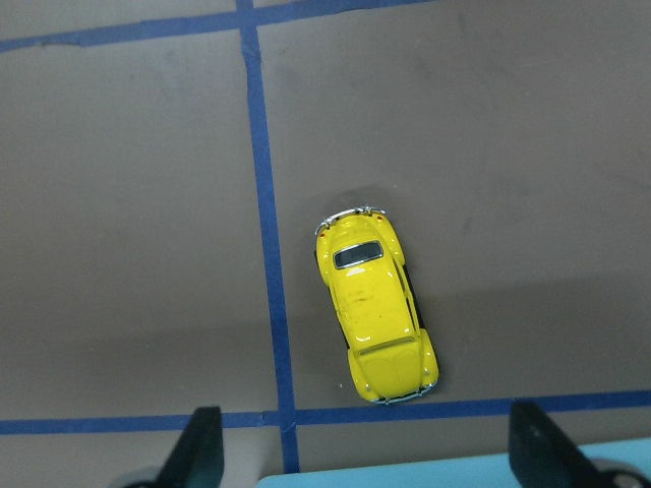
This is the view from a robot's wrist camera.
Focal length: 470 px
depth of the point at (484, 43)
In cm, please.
26.1 cm
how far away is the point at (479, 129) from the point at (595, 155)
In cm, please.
6.5 cm
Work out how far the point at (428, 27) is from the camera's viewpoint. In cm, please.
26.3 cm
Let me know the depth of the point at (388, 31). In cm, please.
26.5 cm
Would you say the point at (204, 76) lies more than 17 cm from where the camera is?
yes
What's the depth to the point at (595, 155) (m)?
0.261 m
